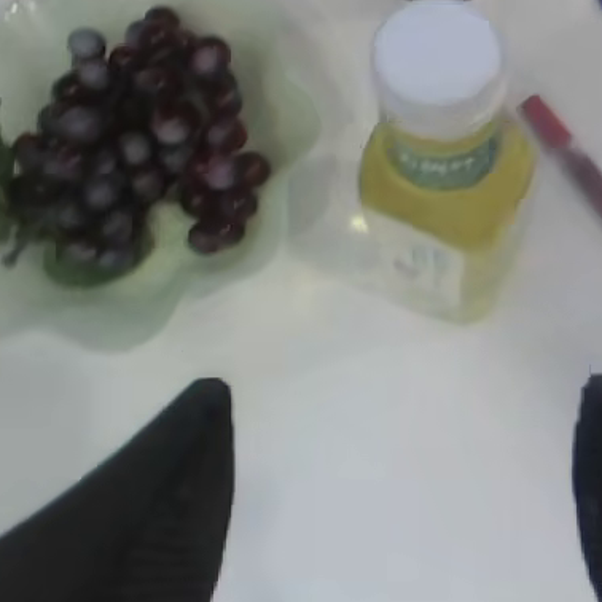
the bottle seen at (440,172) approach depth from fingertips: 5.7in.
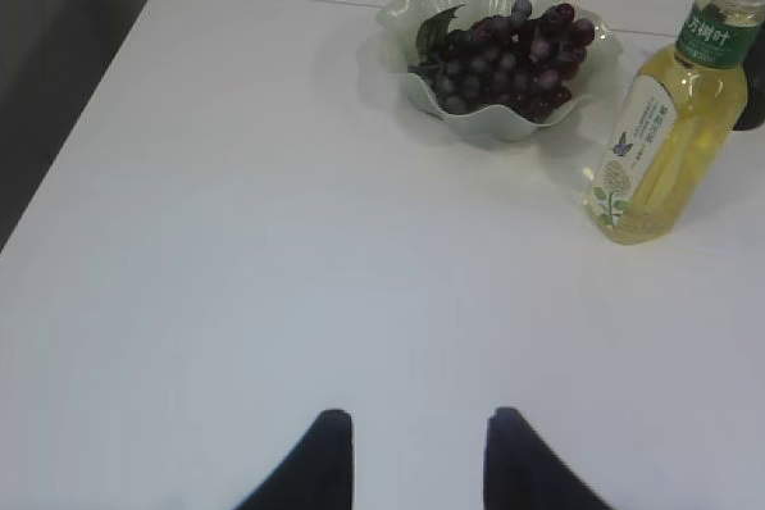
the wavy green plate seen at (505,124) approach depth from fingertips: 16.7in.
